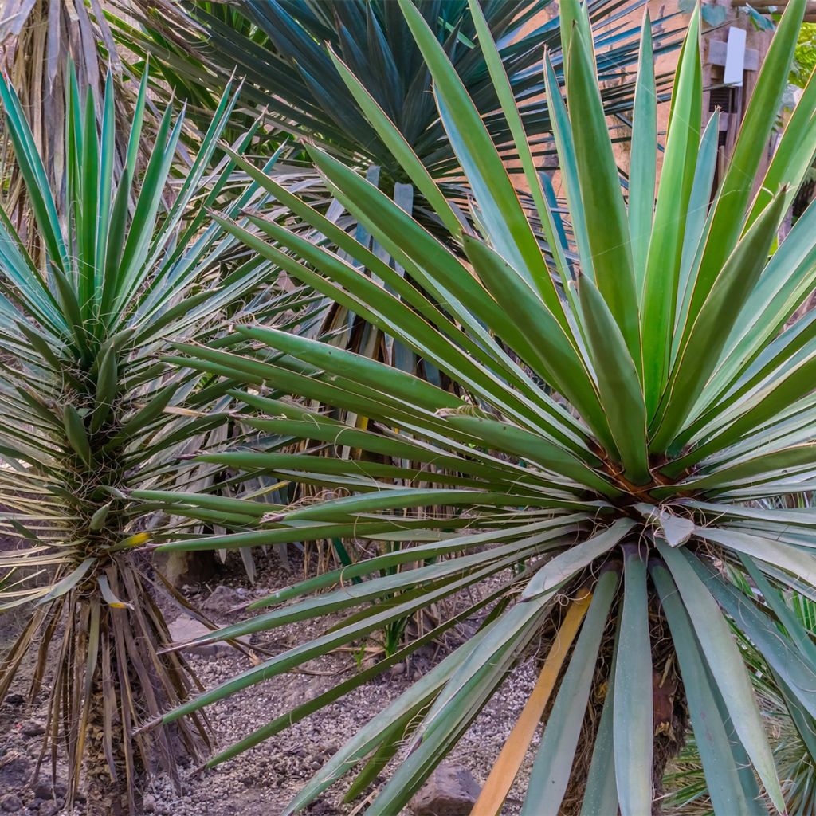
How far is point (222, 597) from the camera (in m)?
3.980
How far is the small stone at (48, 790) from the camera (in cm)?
241.3
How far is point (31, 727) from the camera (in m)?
2.746
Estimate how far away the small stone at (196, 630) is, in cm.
355.5
